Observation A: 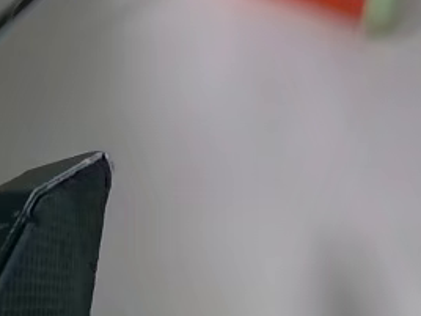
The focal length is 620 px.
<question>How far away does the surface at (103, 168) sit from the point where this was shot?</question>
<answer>0.102 m.</answer>
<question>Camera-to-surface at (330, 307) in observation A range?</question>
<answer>0.198 m.</answer>
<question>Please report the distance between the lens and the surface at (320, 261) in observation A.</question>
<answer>0.208 m.</answer>
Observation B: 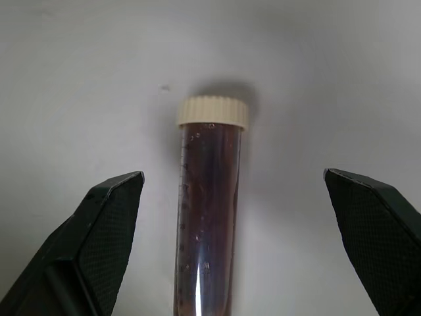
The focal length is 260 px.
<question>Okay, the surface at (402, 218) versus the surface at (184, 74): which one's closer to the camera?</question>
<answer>The surface at (402, 218).</answer>
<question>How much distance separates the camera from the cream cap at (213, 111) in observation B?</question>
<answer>0.118 m.</answer>
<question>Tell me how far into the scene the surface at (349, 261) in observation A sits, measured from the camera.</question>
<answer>0.208 m.</answer>
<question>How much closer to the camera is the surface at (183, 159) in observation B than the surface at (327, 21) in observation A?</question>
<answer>0.169 m.</answer>
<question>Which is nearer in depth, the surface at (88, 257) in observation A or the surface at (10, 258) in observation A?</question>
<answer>The surface at (10, 258) in observation A.</answer>
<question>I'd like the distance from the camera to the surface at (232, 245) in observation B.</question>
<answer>0.125 m.</answer>
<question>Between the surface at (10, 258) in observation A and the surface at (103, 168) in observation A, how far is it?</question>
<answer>0.036 m.</answer>
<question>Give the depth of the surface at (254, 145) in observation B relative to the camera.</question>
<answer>0.137 m.</answer>
